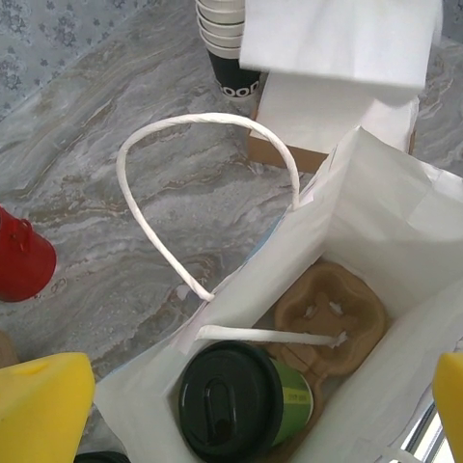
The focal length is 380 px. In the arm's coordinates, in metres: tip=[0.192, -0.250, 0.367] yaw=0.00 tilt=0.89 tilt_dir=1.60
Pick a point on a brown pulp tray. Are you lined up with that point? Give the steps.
Brown pulp tray: pixel (334, 309)
Spot straight below the gripper: (273, 399)
Error right in the image ~ 0.071 m
Error up in the image ~ 0.101 m
Image right, in the arm's axes = (cos(yaw), sin(yaw)) = (cos(0.00), sin(0.00)) = (1.000, 0.000)
Image up, in the arm's axes = (-sin(yaw), cos(yaw)) = (0.000, 1.000)
Move = error right * image right + error up * image up = 0.071 * (1.000, 0.000) + 0.101 * (0.000, 1.000) = (0.071, 0.101) m
Target = tip + move = (0.192, -0.250) + (0.071, 0.101) = (0.263, -0.149) m
Distance to move = sqrt(0.071**2 + 0.101**2) = 0.123 m
Lined up (within 0.02 m)? 0.123 >= 0.02, so no
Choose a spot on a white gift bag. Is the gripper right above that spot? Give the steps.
White gift bag: pixel (406, 242)
Spot straight below the gripper: (273, 399)
Error right in the image ~ 0.103 m
Error up in the image ~ 0.107 m
Image right, in the arm's axes = (cos(yaw), sin(yaw)) = (cos(0.00), sin(0.00)) = (1.000, 0.000)
Image up, in the arm's axes = (-sin(yaw), cos(yaw)) = (0.000, 1.000)
Move = error right * image right + error up * image up = 0.103 * (1.000, 0.000) + 0.107 * (0.000, 1.000) = (0.103, 0.107) m
Target = tip + move = (0.192, -0.250) + (0.103, 0.107) = (0.295, -0.143) m
Distance to move = sqrt(0.103**2 + 0.107**2) = 0.149 m
Lined up (within 0.02 m)? 0.149 >= 0.02, so no
